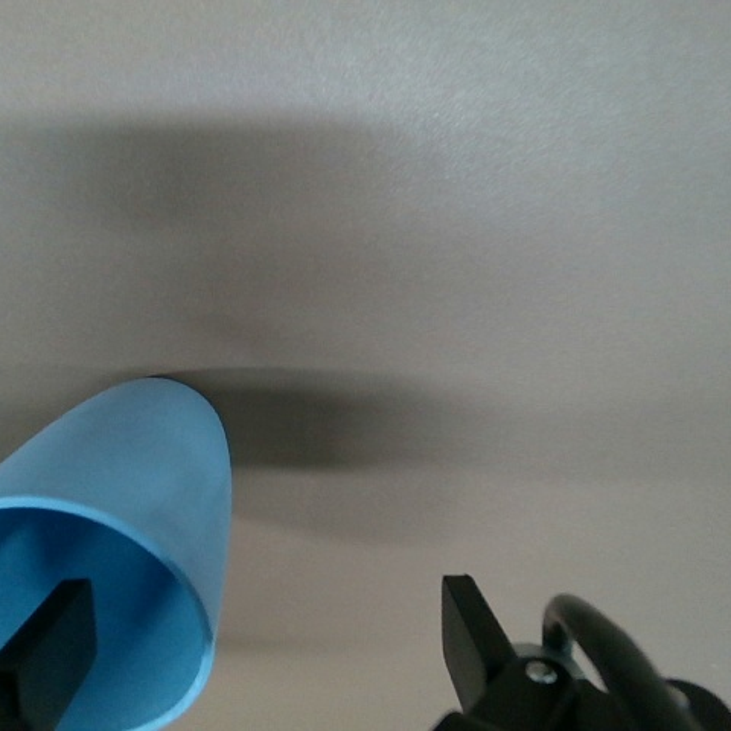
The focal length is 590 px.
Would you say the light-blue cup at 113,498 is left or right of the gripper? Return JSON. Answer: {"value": "left"}
